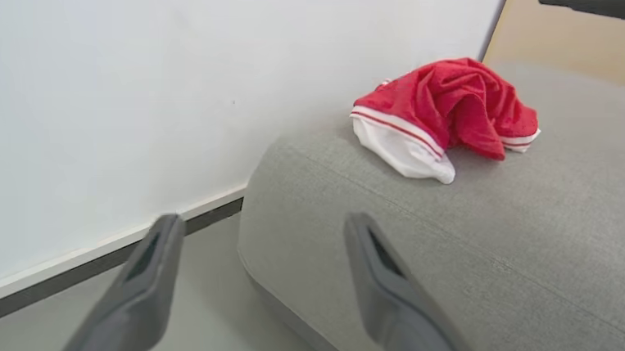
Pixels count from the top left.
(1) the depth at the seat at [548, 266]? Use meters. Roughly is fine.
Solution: 0.41
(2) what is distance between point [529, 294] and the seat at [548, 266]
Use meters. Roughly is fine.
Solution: 0.03
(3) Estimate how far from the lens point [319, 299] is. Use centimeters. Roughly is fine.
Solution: 54
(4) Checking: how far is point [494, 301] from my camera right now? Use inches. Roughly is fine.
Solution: 16
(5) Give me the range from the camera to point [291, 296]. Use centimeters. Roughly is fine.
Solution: 58
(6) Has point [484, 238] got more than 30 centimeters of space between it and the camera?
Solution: Yes
